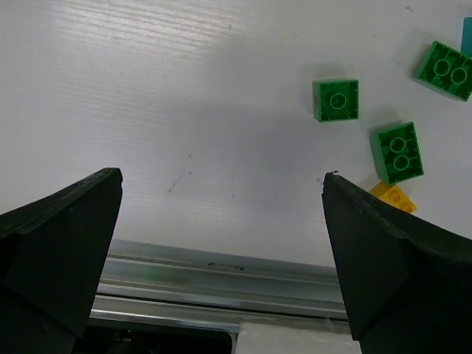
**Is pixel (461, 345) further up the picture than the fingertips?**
no

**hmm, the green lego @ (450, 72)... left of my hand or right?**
right

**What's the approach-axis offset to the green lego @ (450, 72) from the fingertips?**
roughly 5.7 inches

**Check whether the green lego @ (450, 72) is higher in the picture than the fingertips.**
yes

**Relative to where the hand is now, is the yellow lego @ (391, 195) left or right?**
right

